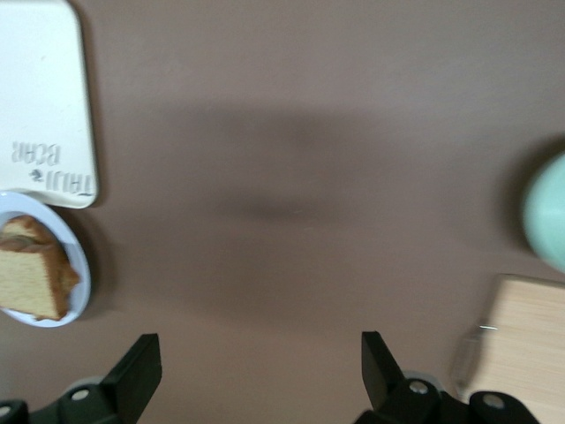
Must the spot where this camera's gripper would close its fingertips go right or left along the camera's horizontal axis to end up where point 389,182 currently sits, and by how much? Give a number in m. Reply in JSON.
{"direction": "right", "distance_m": 0.129}

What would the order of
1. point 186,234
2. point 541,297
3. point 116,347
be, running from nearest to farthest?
1. point 541,297
2. point 186,234
3. point 116,347

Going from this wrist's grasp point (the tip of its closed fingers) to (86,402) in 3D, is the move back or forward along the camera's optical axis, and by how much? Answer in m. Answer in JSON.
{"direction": "back", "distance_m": 0.064}

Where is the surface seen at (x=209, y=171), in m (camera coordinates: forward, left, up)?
(0.430, 0.094, 0.052)

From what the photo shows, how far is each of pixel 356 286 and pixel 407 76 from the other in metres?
0.249

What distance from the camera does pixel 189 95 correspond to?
408 millimetres

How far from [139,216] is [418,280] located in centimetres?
37.6

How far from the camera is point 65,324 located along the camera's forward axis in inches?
22.56

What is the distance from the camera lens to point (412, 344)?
1.421 ft

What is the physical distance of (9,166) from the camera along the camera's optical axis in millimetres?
502

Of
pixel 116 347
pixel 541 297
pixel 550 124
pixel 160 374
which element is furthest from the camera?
pixel 116 347

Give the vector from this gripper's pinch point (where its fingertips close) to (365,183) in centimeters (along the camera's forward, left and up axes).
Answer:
(22.6, -10.4, 9.4)

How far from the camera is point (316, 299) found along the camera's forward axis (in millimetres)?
446

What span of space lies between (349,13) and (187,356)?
511 mm

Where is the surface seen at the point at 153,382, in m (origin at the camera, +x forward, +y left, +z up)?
(0.141, 0.055, -0.070)

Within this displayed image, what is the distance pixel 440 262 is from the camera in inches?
15.58

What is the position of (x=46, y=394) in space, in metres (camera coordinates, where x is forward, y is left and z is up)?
(0.639, 0.449, -0.341)

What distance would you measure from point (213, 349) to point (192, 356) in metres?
0.042

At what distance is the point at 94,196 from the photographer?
0.476 metres

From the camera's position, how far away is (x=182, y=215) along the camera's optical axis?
457mm

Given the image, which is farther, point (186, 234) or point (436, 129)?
point (186, 234)

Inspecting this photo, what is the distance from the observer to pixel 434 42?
335 mm

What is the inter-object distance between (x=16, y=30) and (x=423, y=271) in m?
0.593

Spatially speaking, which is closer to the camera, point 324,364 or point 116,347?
point 324,364

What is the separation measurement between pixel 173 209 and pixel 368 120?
27.3 centimetres

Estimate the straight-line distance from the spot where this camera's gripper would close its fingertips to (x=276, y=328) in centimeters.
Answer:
32.6
